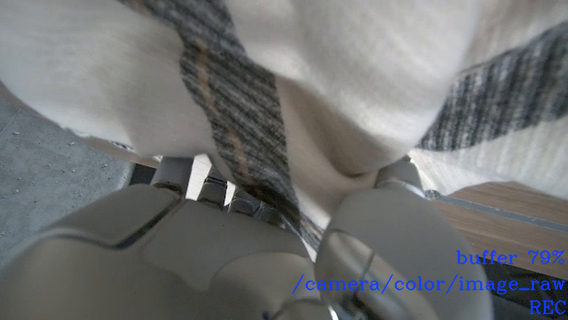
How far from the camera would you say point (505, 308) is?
19.4 inches.
